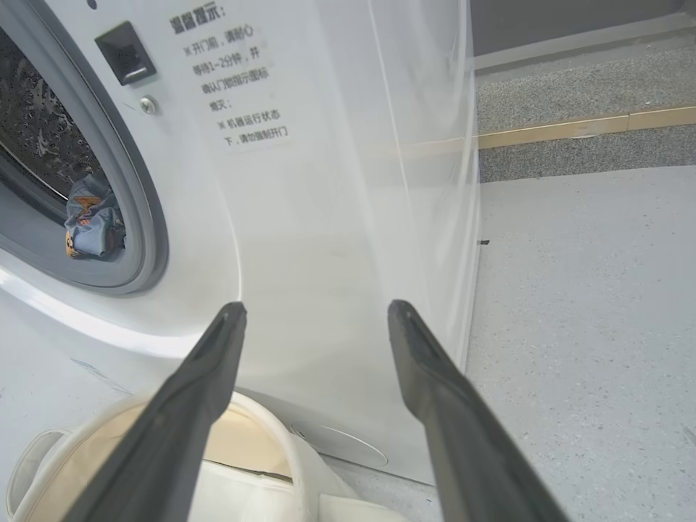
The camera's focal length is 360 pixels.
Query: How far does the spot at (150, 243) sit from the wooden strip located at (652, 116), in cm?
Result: 83.0
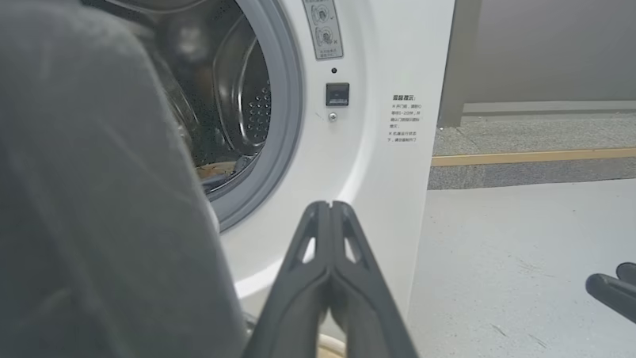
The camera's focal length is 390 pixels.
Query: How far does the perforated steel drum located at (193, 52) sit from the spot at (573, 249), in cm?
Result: 95.0
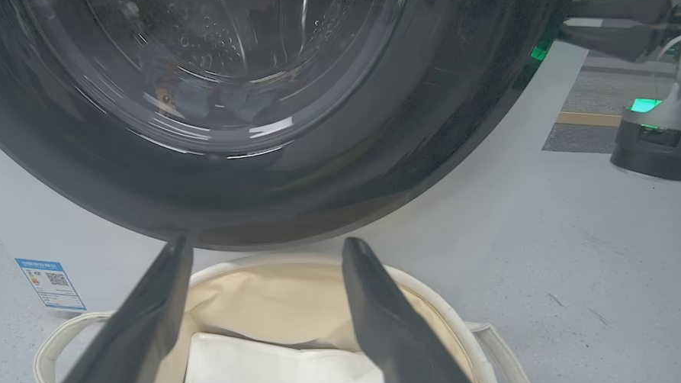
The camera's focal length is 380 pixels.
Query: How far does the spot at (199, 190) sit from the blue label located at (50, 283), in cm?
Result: 32.3
